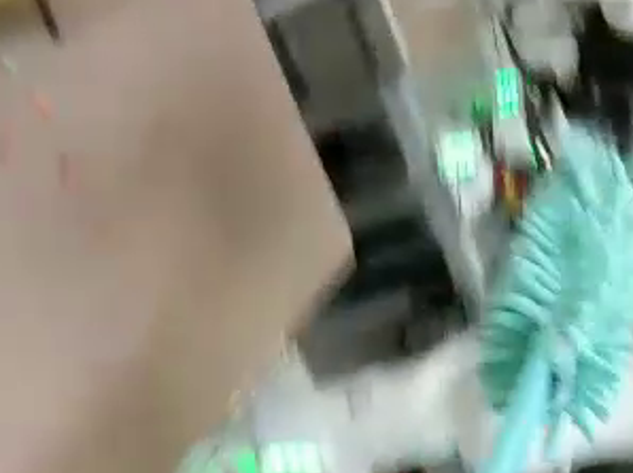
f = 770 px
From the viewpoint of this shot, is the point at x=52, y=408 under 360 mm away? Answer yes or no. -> no
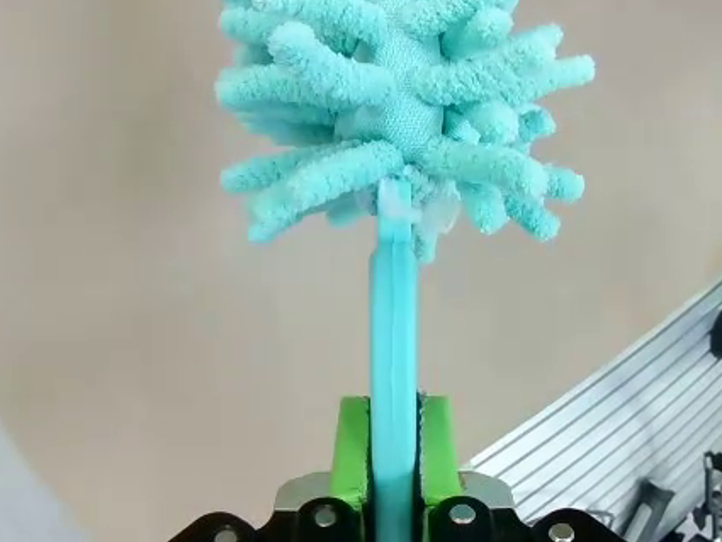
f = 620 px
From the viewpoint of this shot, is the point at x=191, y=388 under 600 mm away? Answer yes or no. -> yes
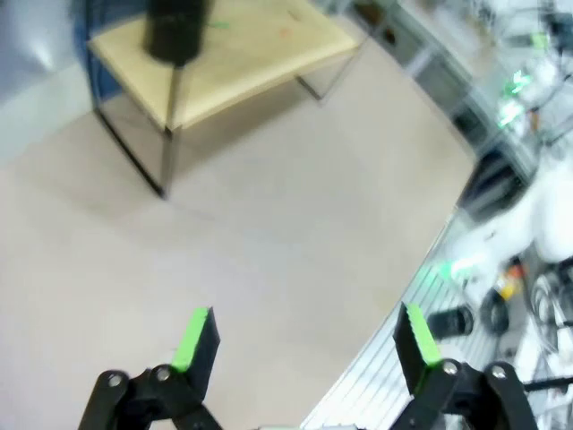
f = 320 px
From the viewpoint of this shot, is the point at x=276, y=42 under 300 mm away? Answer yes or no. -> no
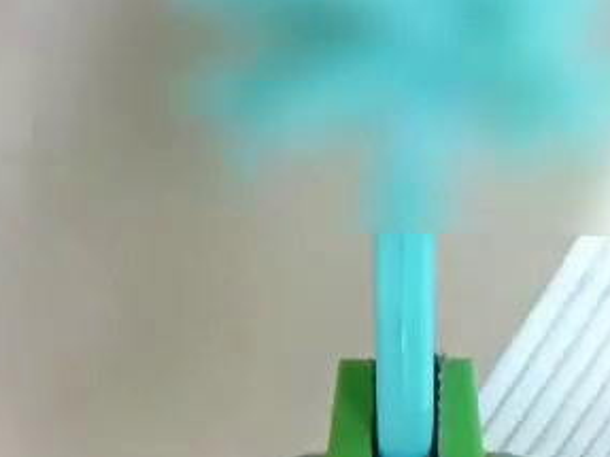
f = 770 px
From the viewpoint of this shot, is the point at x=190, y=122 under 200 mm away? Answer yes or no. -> no
